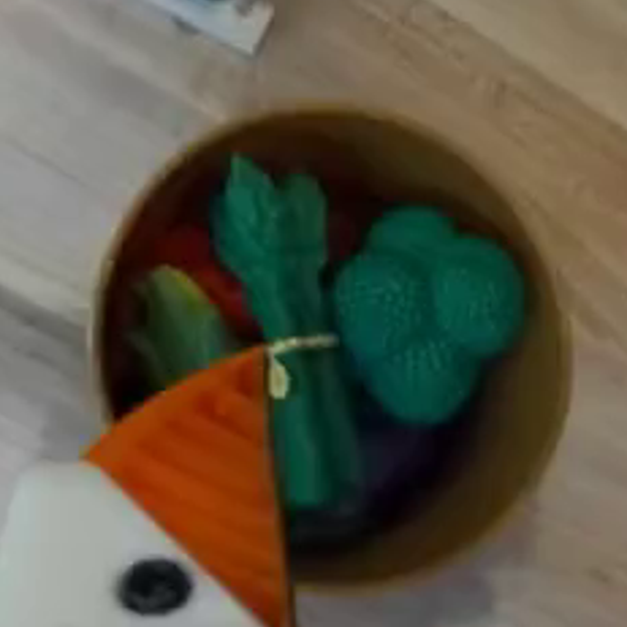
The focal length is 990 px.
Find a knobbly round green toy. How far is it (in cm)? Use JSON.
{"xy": [432, 286], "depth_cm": 28.3}
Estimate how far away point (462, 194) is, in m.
0.299
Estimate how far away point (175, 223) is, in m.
0.299
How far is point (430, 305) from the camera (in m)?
0.282
